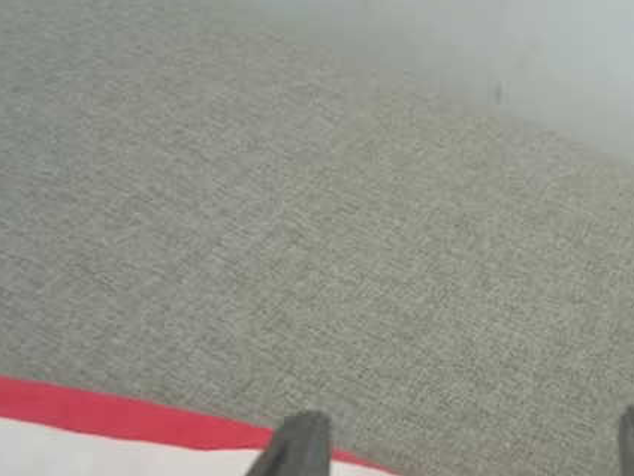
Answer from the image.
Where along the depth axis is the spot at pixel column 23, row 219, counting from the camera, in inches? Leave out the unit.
9.2

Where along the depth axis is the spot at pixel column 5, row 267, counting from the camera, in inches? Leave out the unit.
8.7

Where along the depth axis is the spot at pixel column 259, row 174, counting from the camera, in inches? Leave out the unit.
9.8

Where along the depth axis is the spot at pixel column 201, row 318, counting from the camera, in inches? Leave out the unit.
8.0

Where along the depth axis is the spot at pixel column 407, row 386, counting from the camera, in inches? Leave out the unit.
7.2

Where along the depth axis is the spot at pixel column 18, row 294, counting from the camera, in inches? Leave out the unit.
8.4

